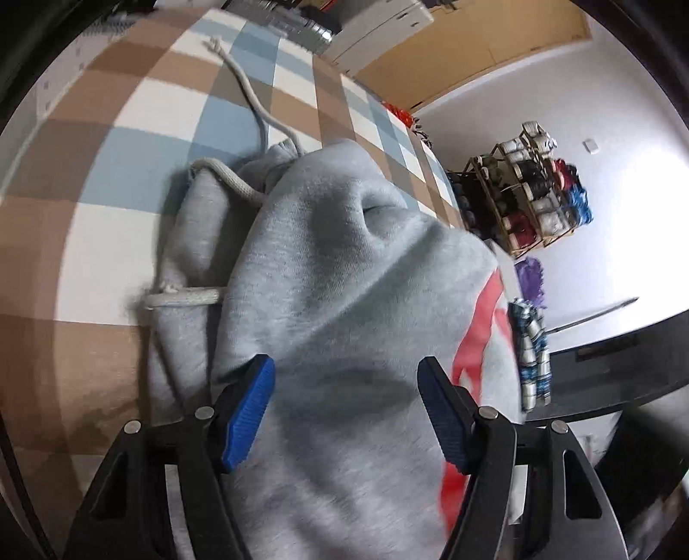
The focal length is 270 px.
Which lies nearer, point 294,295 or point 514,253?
point 294,295

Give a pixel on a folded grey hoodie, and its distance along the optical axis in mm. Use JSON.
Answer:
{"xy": [344, 267], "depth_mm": 113}

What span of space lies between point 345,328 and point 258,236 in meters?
0.054

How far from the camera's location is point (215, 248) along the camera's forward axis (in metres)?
0.112

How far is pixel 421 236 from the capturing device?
0.135m

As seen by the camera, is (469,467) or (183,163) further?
(183,163)

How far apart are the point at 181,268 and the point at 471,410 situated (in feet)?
0.429

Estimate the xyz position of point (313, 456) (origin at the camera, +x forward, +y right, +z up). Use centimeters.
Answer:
(9.5, -1.3, -6.3)

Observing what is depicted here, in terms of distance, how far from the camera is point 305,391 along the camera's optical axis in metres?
0.109

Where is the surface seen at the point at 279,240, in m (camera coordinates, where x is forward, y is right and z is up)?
(0.108, -0.027, 0.025)

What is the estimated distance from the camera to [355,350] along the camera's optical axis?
4.54 inches

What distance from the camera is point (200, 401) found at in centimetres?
9.2

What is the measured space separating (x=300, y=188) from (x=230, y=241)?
0.135 ft

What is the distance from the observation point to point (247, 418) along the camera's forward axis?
78 millimetres

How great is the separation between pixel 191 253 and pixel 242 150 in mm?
101

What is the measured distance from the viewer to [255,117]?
176mm

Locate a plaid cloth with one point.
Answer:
(532, 353)

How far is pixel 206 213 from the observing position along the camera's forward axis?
11.1 cm

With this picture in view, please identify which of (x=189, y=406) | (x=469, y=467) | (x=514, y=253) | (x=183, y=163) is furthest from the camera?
(x=514, y=253)
